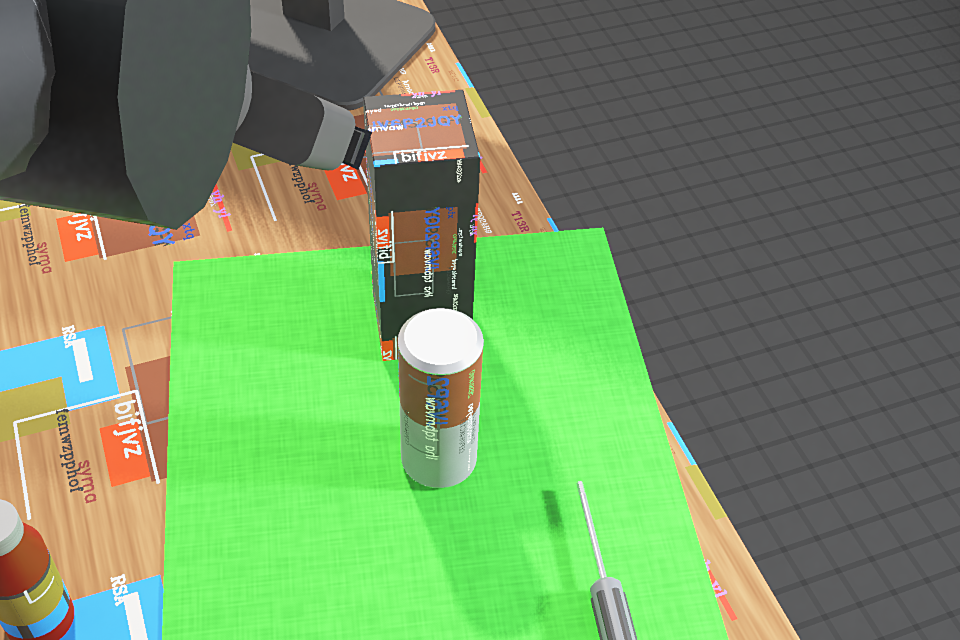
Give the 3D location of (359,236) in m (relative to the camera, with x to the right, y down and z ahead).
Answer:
(-0.099, -0.069, 0.975)

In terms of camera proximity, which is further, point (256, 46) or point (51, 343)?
point (256, 46)

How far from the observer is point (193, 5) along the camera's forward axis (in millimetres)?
321

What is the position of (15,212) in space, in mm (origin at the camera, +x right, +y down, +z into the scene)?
(-385, -89, 979)

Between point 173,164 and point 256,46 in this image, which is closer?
point 173,164

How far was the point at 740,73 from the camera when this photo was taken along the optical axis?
2555mm

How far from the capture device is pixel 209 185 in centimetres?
35.7

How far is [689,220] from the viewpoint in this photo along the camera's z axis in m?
2.248

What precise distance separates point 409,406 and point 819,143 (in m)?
1.860

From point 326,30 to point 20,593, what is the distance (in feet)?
2.124

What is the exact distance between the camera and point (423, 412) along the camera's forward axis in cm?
74.8

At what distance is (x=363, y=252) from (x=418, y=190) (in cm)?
20.8

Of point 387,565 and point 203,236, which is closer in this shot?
point 387,565

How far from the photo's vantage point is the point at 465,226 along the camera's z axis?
794 mm

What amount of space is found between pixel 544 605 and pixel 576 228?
1512 millimetres

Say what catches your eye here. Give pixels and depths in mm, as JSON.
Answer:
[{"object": "can", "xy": [439, 396], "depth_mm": 733}]

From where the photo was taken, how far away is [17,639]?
28.40 inches

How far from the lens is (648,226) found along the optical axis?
2.234m
